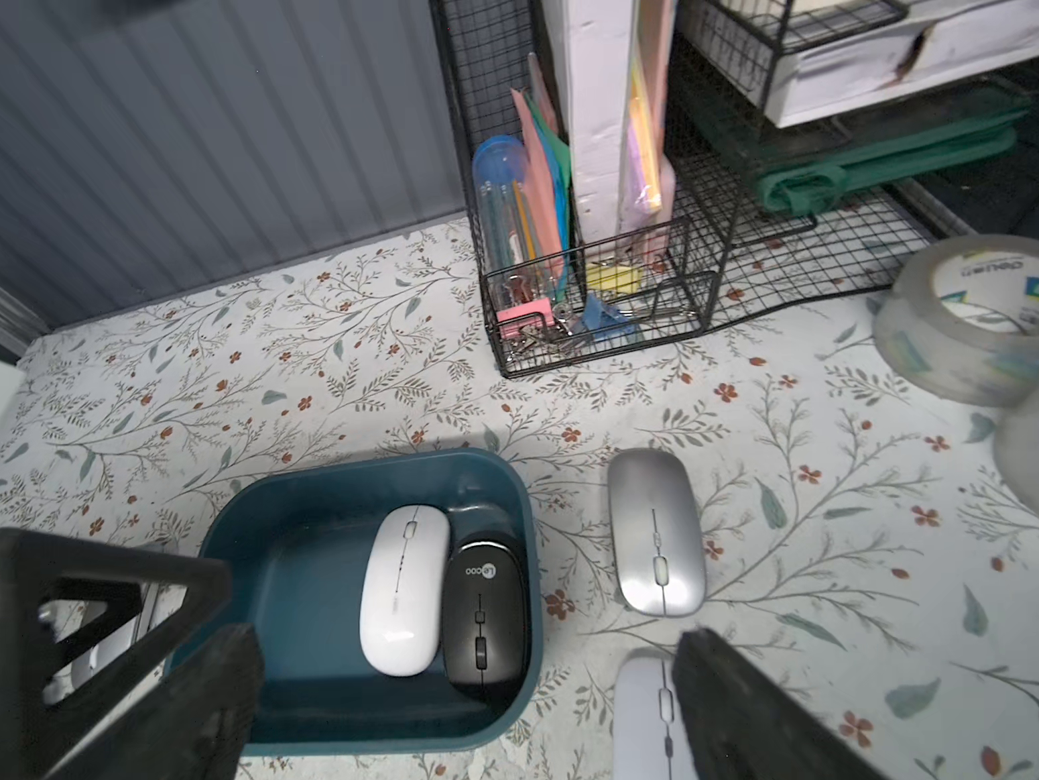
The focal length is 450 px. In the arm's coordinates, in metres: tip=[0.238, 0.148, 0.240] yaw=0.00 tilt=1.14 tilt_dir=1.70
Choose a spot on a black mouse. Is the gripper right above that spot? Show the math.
Black mouse: pixel (483, 614)
Spot straight below the gripper: (573, 730)
Gap right in the picture ~ -0.048 m
Gap up in the picture ~ 0.056 m
Picture right, in the arm's axes = (cos(yaw), sin(yaw)) = (cos(0.00), sin(0.00)) = (1.000, 0.000)
Picture up, in the arm's axes = (-sin(yaw), cos(yaw)) = (0.000, 1.000)
Move = gap right * picture right + gap up * picture up = -0.048 * (1.000, 0.000) + 0.056 * (0.000, 1.000) = (-0.048, 0.056) m
Goal = tip + move = (0.238, 0.148) + (-0.048, 0.056) = (0.190, 0.204) m
Length of the move = sqrt((-0.048)**2 + 0.056**2) = 0.074 m
Lined up (within 0.02 m)? 0.074 >= 0.02, so no
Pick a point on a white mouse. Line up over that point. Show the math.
White mouse: pixel (405, 588)
Spot straight below the gripper: (573, 730)
Gap right in the picture ~ -0.102 m
Gap up in the picture ~ 0.073 m
Picture right, in the arm's axes = (cos(yaw), sin(yaw)) = (cos(0.00), sin(0.00)) = (1.000, 0.000)
Picture up, in the arm's axes = (-sin(yaw), cos(yaw)) = (0.000, 1.000)
Move = gap right * picture right + gap up * picture up = -0.102 * (1.000, 0.000) + 0.073 * (0.000, 1.000) = (-0.102, 0.073) m
Goal = tip + move = (0.238, 0.148) + (-0.102, 0.073) = (0.136, 0.221) m
Length of the move = sqrt((-0.102)**2 + 0.073**2) = 0.125 m
Lined up before the move (within 0.02 m)? 0.125 >= 0.02, so no
